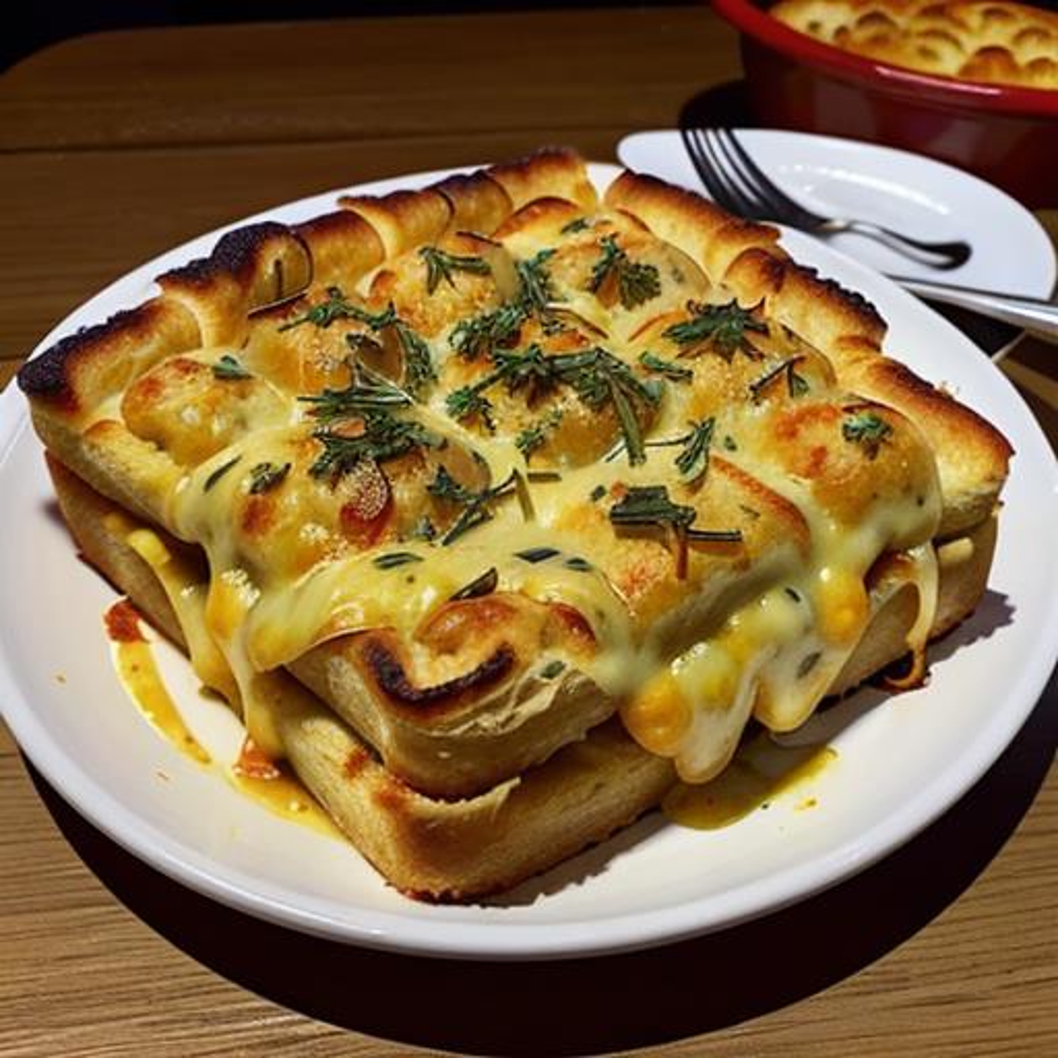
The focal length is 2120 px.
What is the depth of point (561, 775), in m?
0.432
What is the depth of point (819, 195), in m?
0.700
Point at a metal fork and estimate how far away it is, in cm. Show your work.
Location: (780, 207)
Opposite edges: (687, 151), (955, 267)
Size in the image = √((955 - 687)² + (267 - 151)²) = 292 px
Actual size ≈ 9.5 cm
Distance = focal length × actual size / size in the image = 2120 × 9.5 / 292 = 69.0 cm
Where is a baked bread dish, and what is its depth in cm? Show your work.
Location: (515, 505)
Opposite edges: (52, 472), (994, 530)
Size in the image = √((994 - 52)² + (530 - 472)²) = 944 px
Actual size ≈ 20.7 cm
Distance = focal length × actual size / size in the image = 2120 × 20.7 / 944 = 46.5 cm
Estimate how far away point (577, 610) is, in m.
0.423
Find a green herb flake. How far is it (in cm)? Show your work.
Location: (664, 513)
Opposite edges: (618, 501), (740, 538)
Size in the image = √((740 - 618)² + (538 - 501)²) = 127 px
Actual size ≈ 2.7 cm
Distance = focal length × actual size / size in the image = 2120 × 2.7 / 127 = 45.1 cm
